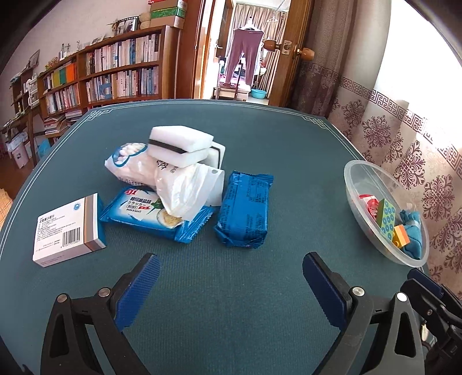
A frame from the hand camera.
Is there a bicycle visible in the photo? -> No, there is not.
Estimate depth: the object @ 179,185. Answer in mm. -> 156
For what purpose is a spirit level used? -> A spirit level is used to check whether a surface is perfectly horizontal or vertical.
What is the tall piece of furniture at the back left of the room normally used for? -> It is normally used for storing and displaying books.
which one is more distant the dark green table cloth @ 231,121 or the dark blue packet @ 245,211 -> dark green table cloth
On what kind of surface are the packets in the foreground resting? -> A dark tabletop.
